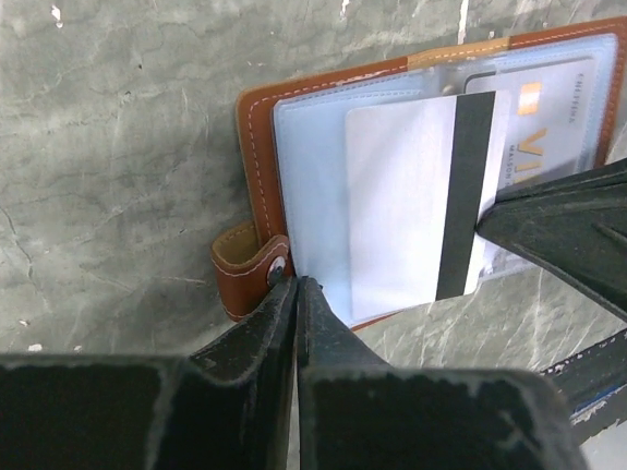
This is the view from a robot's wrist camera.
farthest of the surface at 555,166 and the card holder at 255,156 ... the surface at 555,166
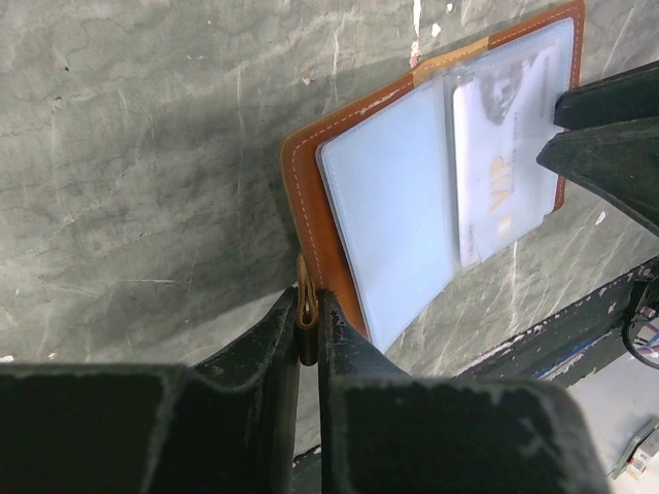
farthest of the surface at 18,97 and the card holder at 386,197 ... the card holder at 386,197
